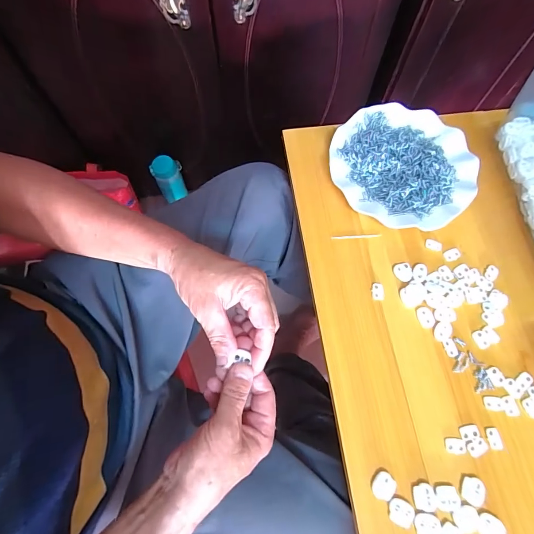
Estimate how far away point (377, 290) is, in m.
0.381
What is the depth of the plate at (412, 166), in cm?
43.2
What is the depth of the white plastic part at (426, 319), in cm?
37.1
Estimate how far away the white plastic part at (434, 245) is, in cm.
40.5
